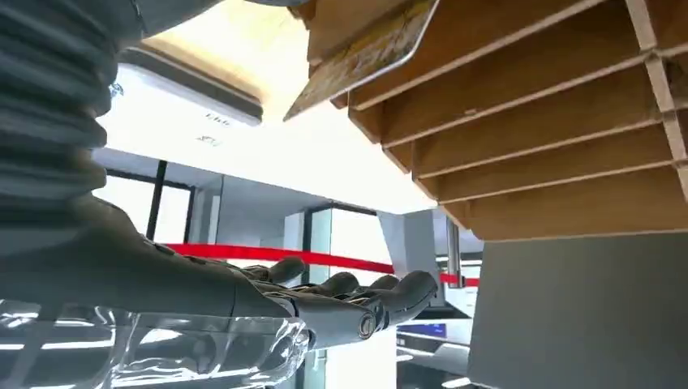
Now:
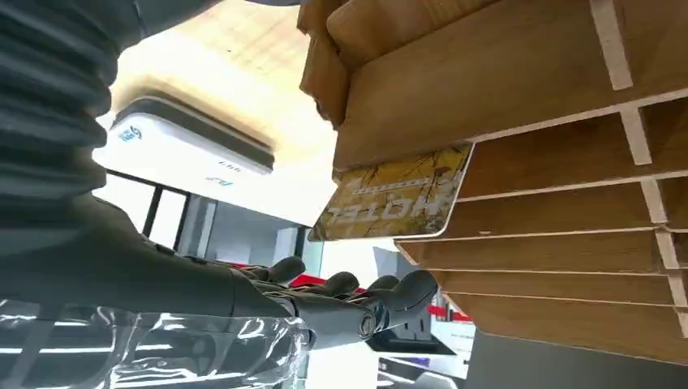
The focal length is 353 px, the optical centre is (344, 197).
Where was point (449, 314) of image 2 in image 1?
[460, 279]
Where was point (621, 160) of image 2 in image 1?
out of view
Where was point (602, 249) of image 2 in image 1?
[594, 111]
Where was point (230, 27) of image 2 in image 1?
out of view
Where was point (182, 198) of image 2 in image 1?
[186, 193]
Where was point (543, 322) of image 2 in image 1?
[543, 218]
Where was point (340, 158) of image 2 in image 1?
[313, 51]
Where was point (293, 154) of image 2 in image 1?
[280, 102]
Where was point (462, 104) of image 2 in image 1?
out of view
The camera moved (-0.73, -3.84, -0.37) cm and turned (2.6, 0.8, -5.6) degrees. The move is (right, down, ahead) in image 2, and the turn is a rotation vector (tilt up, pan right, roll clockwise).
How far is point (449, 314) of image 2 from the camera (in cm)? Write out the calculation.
Same point in image 1: (460, 279)
Lens distortion: small
Without the rotation = (460, 279) rotated by (-2.6, -0.8, 5.6) degrees = (447, 306)
Shift in y = 306 - 314 = -8 px, too small to triangulate
Depth by eye ≈ 201.7 cm
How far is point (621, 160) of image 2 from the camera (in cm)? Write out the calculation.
Same point in image 1: out of view, so can't triangulate
Depth by eye ≈ 10.2 cm
